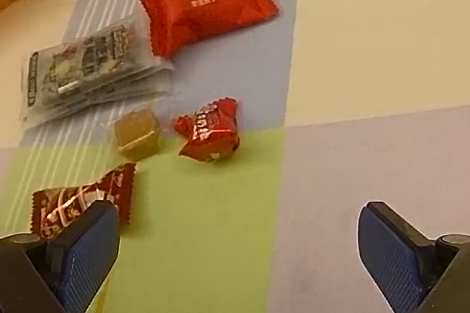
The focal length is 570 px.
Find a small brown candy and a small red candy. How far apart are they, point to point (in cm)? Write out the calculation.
Small brown candy: at (136, 134), depth ≈ 26.0 cm
Small red candy: at (208, 133), depth ≈ 23.8 cm
Difference across the image ≈ 3.5 cm
Depth difference = 26.0 − 23.8 = 2.2 cm
Total distance = √(difference across the image² + depth difference²) = √(3.5² + 2.2²) = 4.1 cm
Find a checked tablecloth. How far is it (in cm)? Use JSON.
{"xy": [468, 7], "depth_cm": 26.1}
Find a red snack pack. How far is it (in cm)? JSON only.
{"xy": [207, 0], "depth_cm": 28.7}
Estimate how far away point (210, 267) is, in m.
0.219
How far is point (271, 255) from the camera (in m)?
0.215
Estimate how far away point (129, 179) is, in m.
0.250
